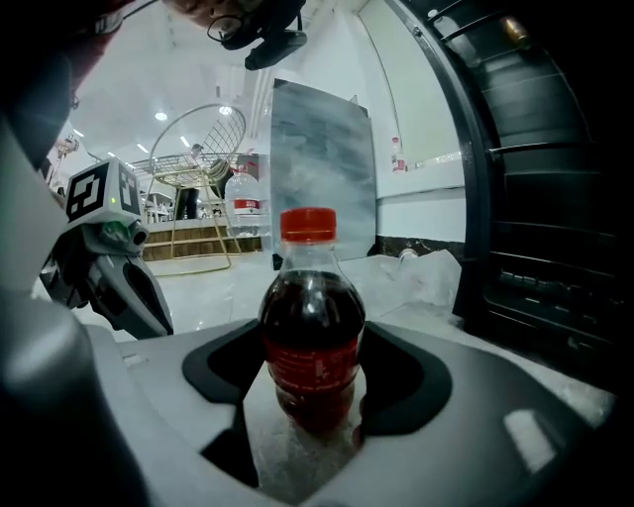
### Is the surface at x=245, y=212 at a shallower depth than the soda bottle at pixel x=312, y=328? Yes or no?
no

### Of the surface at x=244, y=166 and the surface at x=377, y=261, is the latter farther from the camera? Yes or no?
no

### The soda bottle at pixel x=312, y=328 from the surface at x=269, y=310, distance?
2.9cm

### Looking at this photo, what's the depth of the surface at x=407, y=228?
61.9cm

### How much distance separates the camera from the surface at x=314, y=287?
8.4cm

